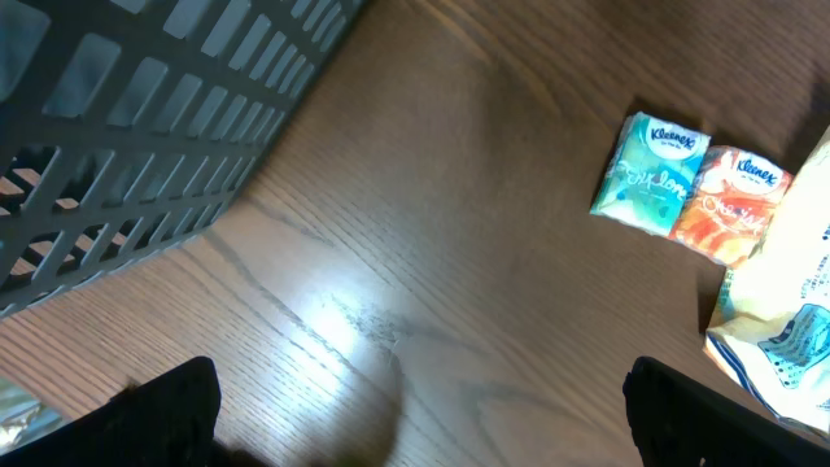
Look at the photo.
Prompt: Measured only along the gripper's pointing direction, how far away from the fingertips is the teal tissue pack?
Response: 8.2 in.

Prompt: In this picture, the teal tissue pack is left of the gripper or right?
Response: Right.

